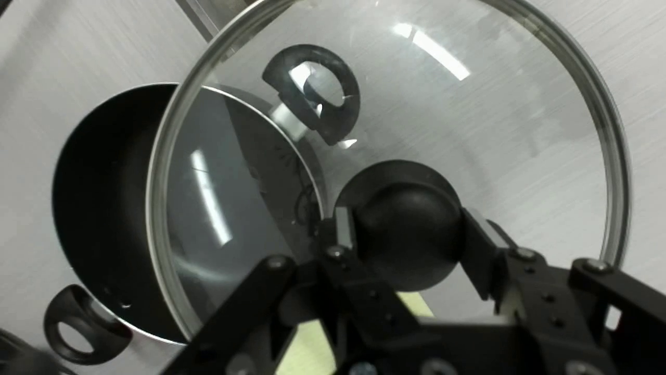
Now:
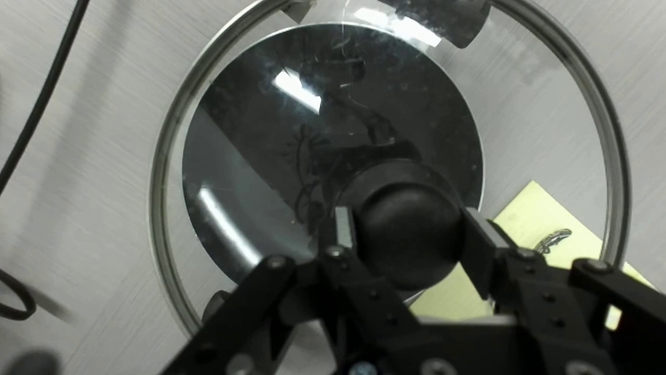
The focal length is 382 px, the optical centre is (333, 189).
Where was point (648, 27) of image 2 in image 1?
[533, 162]
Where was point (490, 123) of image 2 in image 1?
hidden
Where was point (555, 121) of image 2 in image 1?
hidden
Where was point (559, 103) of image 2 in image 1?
hidden
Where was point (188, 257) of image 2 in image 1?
hidden
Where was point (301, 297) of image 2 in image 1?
on the gripper
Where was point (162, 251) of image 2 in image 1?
moved
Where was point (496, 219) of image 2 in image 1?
hidden
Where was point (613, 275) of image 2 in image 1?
on the gripper
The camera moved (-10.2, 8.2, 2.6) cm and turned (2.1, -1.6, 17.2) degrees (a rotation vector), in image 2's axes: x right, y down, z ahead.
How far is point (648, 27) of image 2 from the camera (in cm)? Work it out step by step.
Same point in image 1: (533, 162)
Lens distortion: small
Corrected for the turn = (533, 162) rotated by (-2.1, 1.6, -17.2) degrees = (531, 115)
Parallax in x = 531 - 648 = -117 px
Pixels from centre = 531 - 333 = 198 px
Depth = (focal length × move right - pixels from centre × move ahead) / parallax = (382 × (-10.2) - 198 × 2.6) / (-117) = (-3896.4 - 514.8) / (-117) = -4411.2 / (-117) = 37.7 cm
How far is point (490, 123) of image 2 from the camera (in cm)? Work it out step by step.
Same point in image 1: hidden, so can't triangulate
Depth ≈ 39.9 cm
